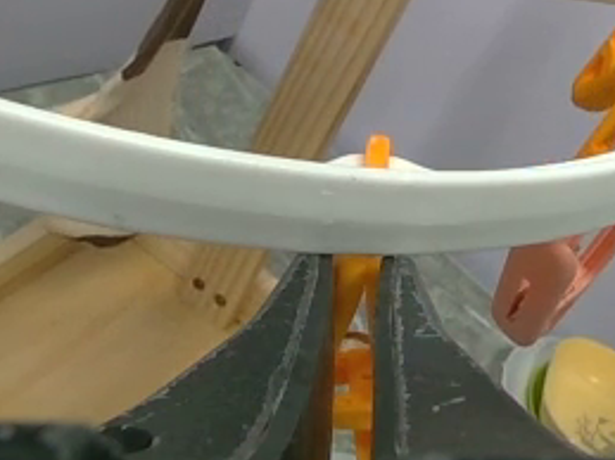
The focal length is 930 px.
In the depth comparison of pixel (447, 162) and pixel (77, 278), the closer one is pixel (77, 278).
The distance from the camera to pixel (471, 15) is 85.9 cm.
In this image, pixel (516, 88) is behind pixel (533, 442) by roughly 77.4 cm.
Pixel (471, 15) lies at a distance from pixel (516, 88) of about 8.2 cm.
